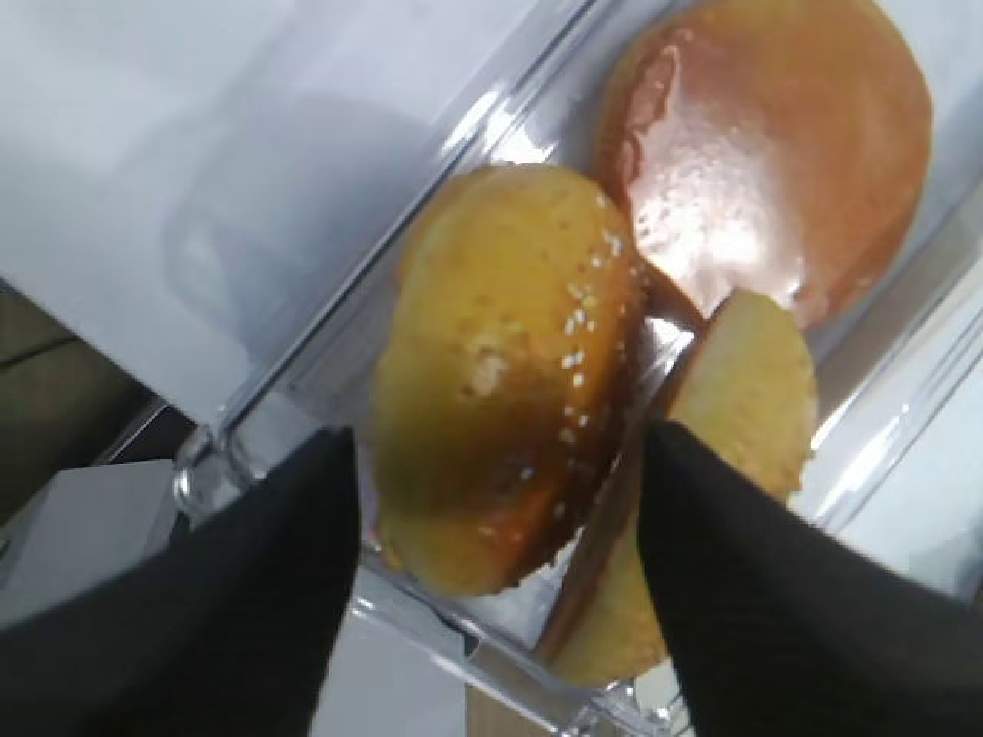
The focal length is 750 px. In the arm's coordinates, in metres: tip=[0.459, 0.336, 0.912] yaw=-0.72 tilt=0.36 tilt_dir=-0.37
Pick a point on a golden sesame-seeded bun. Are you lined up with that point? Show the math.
Golden sesame-seeded bun: at (509, 369)
Spot straight below the gripper: (496, 503)
Error right in the picture ~ 0.002 m
Error up in the picture ~ 0.022 m
Picture right, in the arm's axes = (cos(yaw), sin(yaw)) = (cos(-0.72), sin(-0.72)) = (0.752, -0.659)
Picture up, in the arm's axes = (-sin(yaw), cos(yaw)) = (0.659, 0.752)
Move = error right * picture right + error up * picture up = 0.002 * (0.752, -0.659) + 0.022 * (0.659, 0.752) = (0.016, 0.015) m
Target = tip + move = (0.459, 0.336) + (0.016, 0.015) = (0.475, 0.351) m
Distance to move = sqrt(0.016**2 + 0.015**2) = 0.022 m
Lined up (within 0.02 m)? 0.022 >= 0.02, so no
